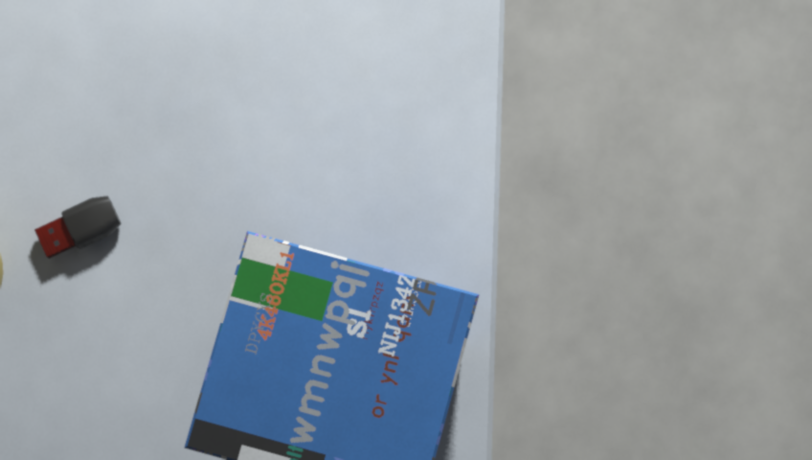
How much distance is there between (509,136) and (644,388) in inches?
8.14

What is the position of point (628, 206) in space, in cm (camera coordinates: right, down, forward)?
(16.2, -1.7, 139.4)

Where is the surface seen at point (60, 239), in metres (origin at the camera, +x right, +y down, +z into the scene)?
(-0.132, 0.003, 0.733)

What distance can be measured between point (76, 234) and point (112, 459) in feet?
0.284

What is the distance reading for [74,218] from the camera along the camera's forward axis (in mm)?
732

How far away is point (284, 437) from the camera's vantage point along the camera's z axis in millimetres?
547

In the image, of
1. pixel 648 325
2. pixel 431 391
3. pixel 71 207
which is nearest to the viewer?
pixel 431 391

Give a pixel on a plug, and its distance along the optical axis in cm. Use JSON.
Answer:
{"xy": [78, 226], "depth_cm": 73.1}

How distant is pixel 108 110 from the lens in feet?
2.454

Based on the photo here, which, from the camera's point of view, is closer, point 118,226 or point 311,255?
point 311,255

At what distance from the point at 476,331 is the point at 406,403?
0.622 ft

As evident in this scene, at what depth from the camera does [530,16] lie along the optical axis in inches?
55.71

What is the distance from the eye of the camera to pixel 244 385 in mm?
549

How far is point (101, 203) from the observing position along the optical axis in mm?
733

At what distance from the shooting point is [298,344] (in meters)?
0.550

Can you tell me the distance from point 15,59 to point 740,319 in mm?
755

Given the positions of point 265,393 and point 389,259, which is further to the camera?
point 389,259

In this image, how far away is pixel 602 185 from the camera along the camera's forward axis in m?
1.397
